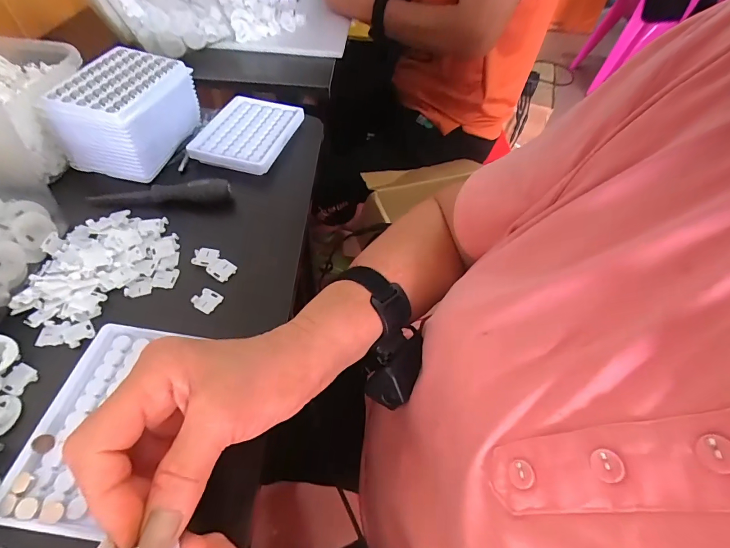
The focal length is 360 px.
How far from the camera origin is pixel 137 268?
329 mm

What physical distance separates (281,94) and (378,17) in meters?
0.27

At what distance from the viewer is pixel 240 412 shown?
176 mm

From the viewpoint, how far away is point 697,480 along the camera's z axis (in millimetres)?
134

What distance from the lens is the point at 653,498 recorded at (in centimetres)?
14.1

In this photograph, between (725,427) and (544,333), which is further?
(544,333)

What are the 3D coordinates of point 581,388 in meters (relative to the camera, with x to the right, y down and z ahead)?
(0.102, 0.054, 0.170)

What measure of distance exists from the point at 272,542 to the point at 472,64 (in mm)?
1094

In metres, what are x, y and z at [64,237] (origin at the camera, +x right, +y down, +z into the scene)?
(-0.291, -0.036, 0.350)

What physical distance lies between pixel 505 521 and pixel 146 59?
1.736ft

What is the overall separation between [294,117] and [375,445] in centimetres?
40.4

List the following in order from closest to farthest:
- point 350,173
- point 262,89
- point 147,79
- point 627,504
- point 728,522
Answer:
point 728,522, point 627,504, point 147,79, point 262,89, point 350,173

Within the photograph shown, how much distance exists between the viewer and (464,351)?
229 mm

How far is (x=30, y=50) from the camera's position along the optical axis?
40.9 centimetres

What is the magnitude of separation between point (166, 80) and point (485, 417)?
0.45 m

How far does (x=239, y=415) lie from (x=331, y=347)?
0.07 m

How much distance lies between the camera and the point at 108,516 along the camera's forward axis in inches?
6.15

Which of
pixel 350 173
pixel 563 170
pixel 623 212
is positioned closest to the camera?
pixel 623 212

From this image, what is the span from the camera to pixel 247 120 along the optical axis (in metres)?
0.46

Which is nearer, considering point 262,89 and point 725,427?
point 725,427

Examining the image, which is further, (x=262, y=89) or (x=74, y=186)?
(x=262, y=89)

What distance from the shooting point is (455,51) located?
0.70 m

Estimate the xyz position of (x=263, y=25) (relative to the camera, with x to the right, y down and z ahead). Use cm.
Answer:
(-17.0, -41.7, 60.5)
